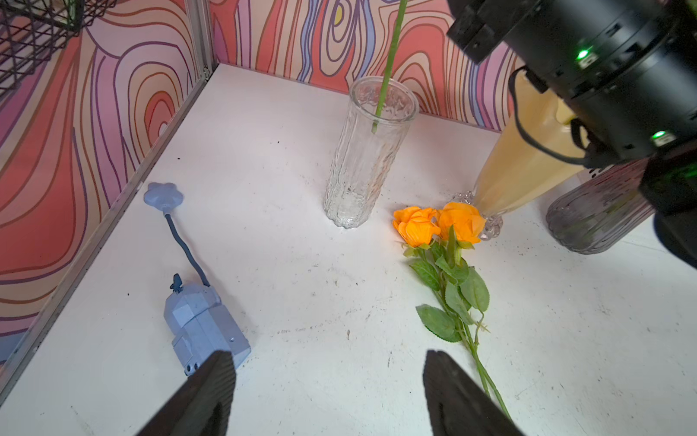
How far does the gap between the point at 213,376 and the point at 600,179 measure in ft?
1.98

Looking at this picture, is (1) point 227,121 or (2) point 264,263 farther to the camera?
(1) point 227,121

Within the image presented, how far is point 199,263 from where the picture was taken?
1.201 ft

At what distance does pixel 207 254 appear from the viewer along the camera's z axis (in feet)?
1.23

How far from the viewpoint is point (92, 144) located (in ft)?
1.18

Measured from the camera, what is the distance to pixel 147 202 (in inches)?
14.52

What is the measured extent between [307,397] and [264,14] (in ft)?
2.03

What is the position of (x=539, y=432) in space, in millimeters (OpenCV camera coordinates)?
(218, 231, 364)

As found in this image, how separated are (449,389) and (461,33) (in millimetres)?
184

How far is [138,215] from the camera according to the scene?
37.7 centimetres

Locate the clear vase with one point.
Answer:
(364, 163)

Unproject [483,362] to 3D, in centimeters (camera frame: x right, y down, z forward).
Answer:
(16.9, 17.1, 39.0)

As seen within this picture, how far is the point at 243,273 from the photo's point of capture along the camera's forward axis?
0.37m

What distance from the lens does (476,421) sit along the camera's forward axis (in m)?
0.07

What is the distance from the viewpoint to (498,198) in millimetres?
438

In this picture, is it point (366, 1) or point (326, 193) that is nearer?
point (326, 193)

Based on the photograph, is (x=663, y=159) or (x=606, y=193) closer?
(x=663, y=159)

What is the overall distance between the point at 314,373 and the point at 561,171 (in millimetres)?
360
